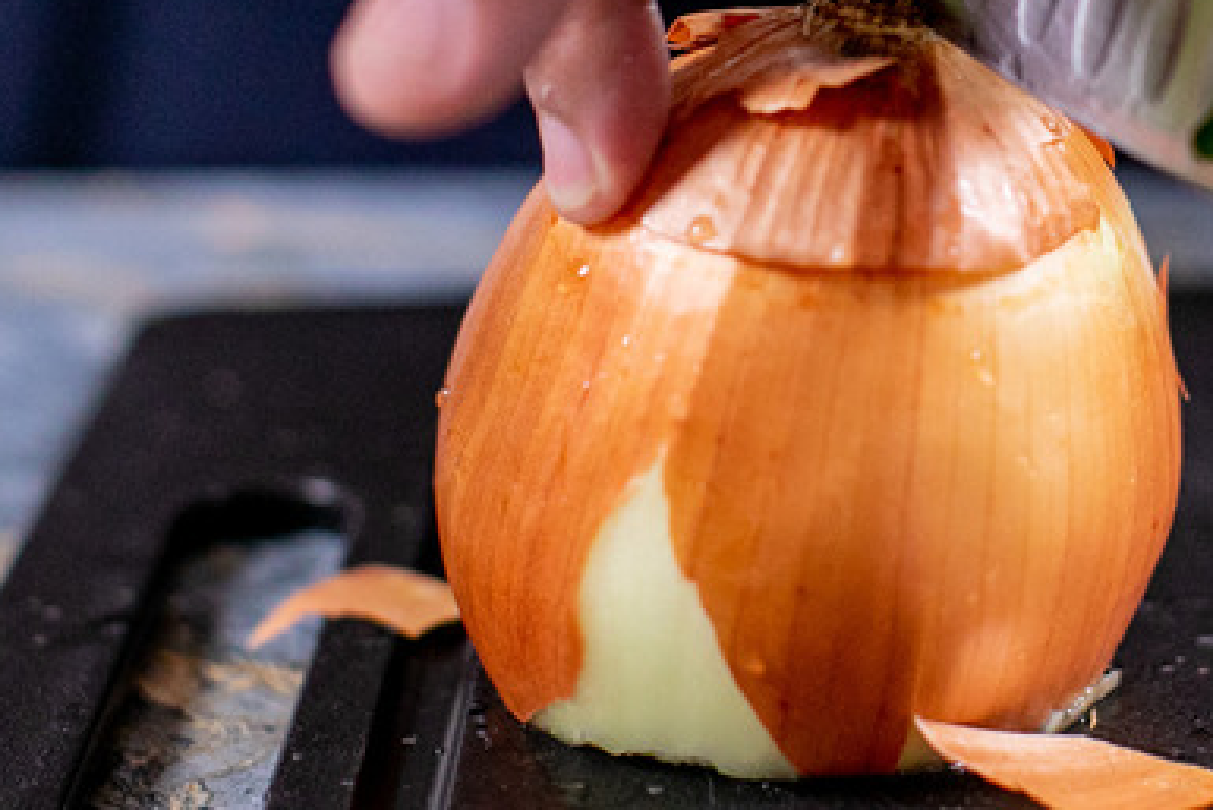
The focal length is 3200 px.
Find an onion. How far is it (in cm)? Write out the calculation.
Location: (817, 414)
Edges: (590, 742), (1031, 99)
Apparent size = sqrt((1031 - 590)^2 + (742 - 99)^2) = 780 px
Real size ≈ 8.7 cm
Depth = focal length * real size / apparent size = 3200 * 8.7 / 780 = 35.7 cm
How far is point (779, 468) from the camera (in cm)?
35.3
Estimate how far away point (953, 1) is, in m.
0.37
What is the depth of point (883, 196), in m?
0.36
